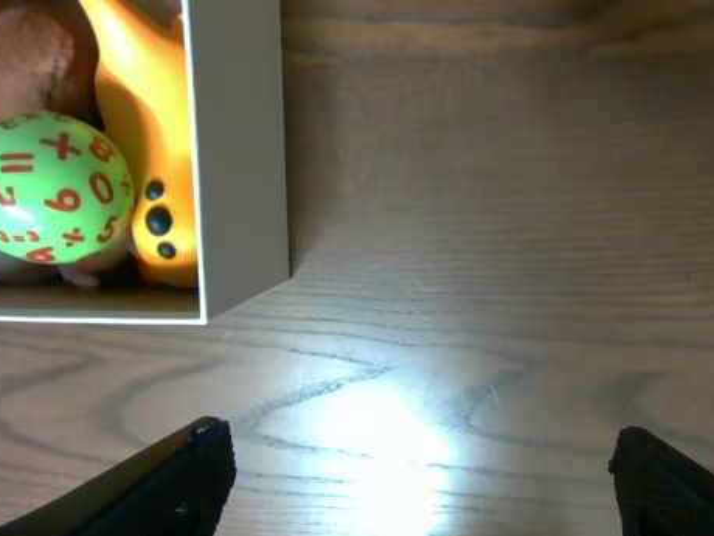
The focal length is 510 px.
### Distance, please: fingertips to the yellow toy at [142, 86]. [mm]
228 mm

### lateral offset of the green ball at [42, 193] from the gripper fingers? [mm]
left: 150 mm

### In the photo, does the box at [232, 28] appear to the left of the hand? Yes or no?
yes

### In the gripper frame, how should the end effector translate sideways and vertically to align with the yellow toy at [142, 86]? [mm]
left: 131 mm / up: 55 mm

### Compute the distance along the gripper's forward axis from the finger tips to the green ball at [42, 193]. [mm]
120 mm

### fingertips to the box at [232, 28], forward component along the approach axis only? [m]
0.178 m

